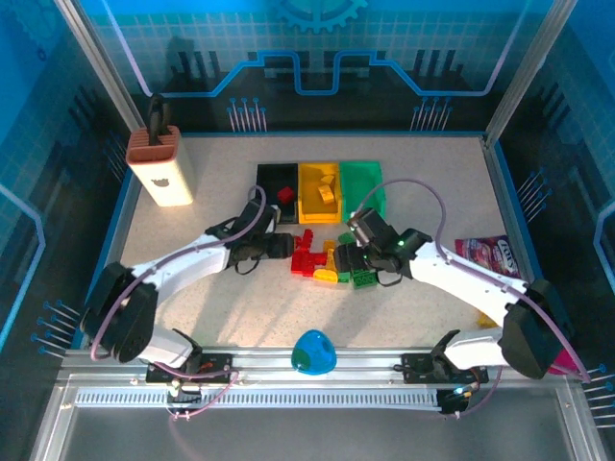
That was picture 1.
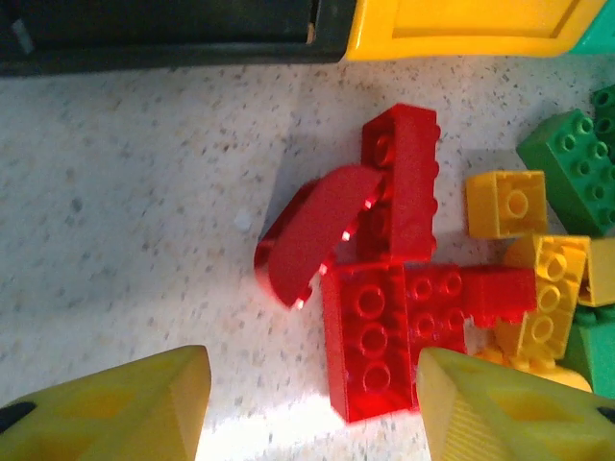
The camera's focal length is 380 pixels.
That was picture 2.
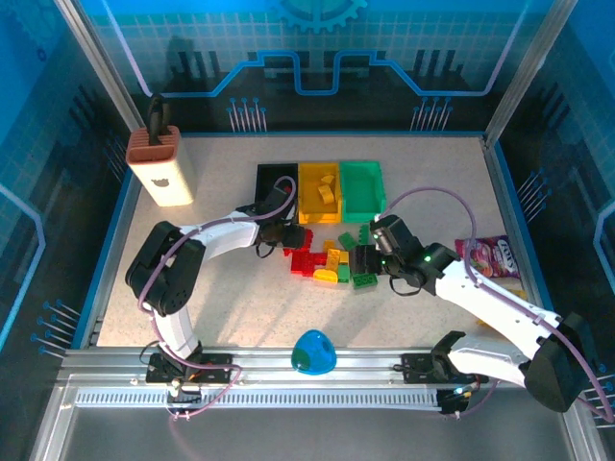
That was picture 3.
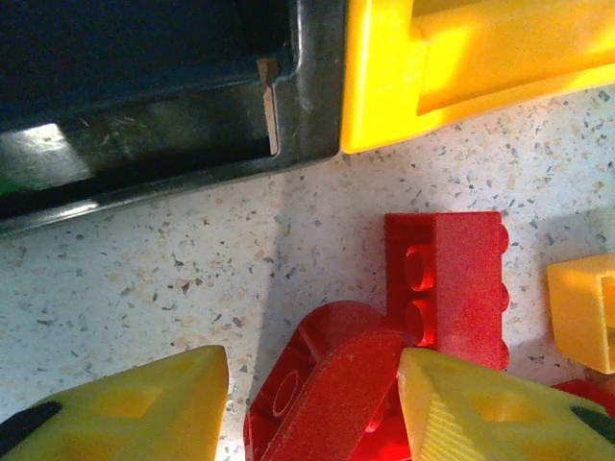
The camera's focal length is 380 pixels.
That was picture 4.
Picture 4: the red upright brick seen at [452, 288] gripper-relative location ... 35 millimetres right / 17 millimetres up / 10 millimetres forward
